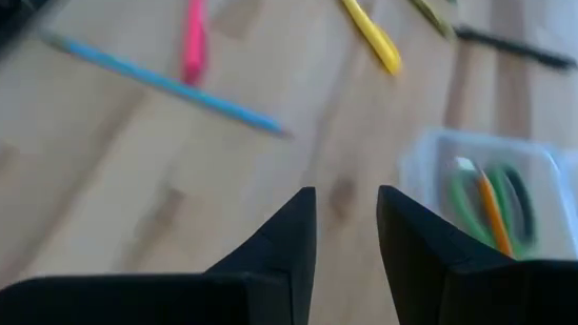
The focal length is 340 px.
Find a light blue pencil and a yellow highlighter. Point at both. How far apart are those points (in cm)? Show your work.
Light blue pencil: pixel (258, 120), depth ≈ 25.2 cm
Yellow highlighter: pixel (380, 41), depth ≈ 29.9 cm
Offset across the image ≈ 12.3 cm
Depth offset = 29.9 - 25.2 = 4.7 cm
Distance = √(offset across the image² + depth offset²) = √(12.3² + 4.7²) = 13.2 cm
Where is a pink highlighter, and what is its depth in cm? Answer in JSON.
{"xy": [195, 56], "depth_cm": 25.1}
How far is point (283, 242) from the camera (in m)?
0.069
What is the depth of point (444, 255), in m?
0.062
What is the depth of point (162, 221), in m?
0.212
